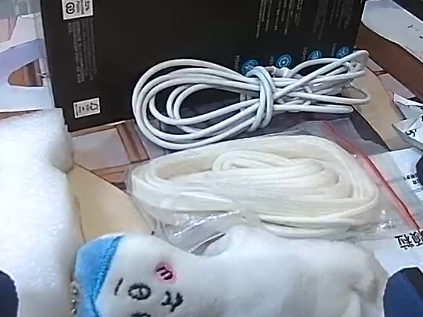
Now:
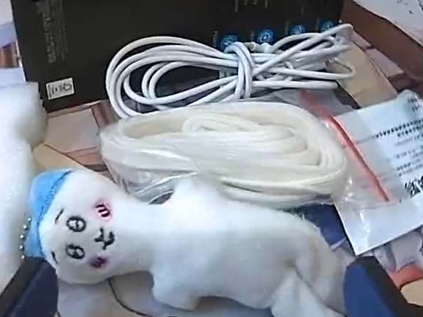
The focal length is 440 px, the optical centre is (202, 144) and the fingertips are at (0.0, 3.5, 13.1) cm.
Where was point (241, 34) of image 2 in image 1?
[261, 58]
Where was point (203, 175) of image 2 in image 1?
[243, 214]
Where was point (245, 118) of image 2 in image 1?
[276, 153]
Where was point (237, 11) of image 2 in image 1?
[258, 36]
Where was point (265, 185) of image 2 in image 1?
[302, 221]
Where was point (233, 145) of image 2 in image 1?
[268, 182]
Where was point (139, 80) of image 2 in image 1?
[164, 101]
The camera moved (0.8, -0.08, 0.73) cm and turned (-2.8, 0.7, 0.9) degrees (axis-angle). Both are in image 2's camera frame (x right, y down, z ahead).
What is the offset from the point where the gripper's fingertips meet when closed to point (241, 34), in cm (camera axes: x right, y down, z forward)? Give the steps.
Match in image 1: (261, 58)
Lens distortion: small
With the camera's turn undone = (261, 58) rotated by (2.8, -0.7, -0.9) degrees = (255, 35)
Parallax in x = 255 - 241 = 14 px
Pixels from centre = 255 - 202 = 53 px
Depth = (focal length * move right - pixels from centre * move ahead) / parallax = (440 * 0.8 - 53 * 0.73) / 14 = (352 - 38.69) / 14 = 313.31 / 14 = 22.4 cm
Right of the camera ~ 2.1 cm
Down from the camera ~ -5.7 cm
From the fingertips = (right, down, depth) - fingertips = (2.1, -5.7, 22.4) - (0.0, 3.5, 13.1) = (2.1, -9.2, 9.3) cm
Would closing now pinch that exact spot? no
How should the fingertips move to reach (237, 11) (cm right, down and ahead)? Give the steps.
Match in image 1: (258, 36)
Lens distortion: too large to triangulate
Estimated depth ~ 20.8 cm
Right of the camera ~ 1.7 cm
Down from the camera ~ -6.5 cm
From the fingertips = (right, down, depth) - fingertips = (1.7, -6.5, 20.8) - (0.0, 3.5, 13.1) = (1.7, -10.0, 7.7) cm
Would closing now pinch that exact spot? no
